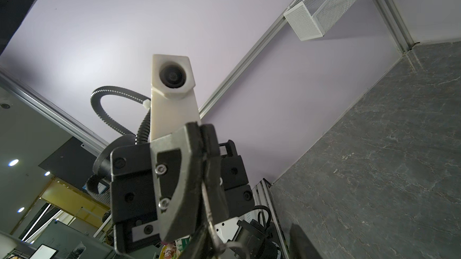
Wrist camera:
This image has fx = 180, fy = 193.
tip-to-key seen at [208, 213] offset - left: 2 cm; up: 2 cm; back: 0 cm
